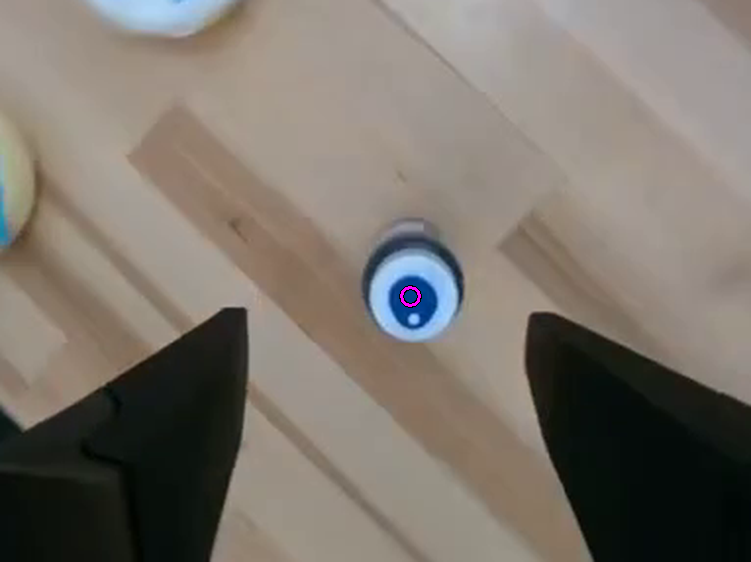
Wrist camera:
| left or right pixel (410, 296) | right |
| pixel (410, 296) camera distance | 7.6 inches |
